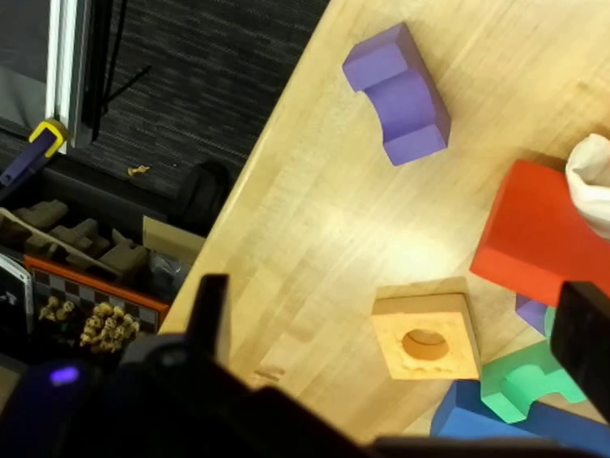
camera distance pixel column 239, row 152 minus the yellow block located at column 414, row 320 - 1143 millimeters.
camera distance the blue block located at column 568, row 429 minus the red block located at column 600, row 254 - 161 millimeters.
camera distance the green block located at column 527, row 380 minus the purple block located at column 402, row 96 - 118 millimeters.
